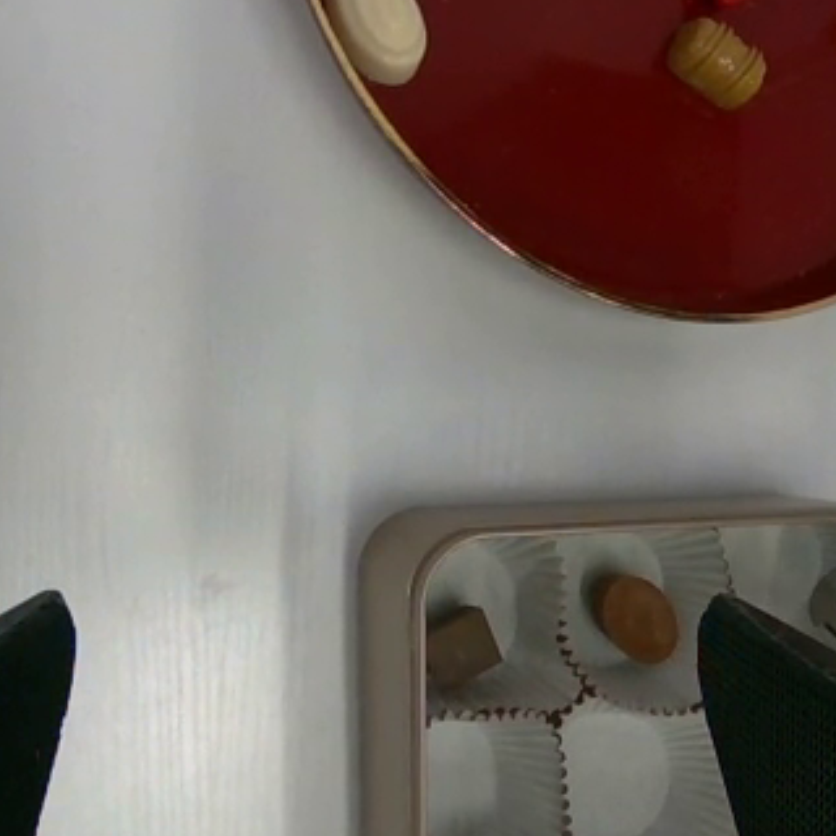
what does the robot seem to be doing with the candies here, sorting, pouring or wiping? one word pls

Sorting

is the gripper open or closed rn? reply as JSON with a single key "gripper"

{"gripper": "open"}

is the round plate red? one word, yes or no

Yes

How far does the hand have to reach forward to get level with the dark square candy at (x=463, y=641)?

92 mm.

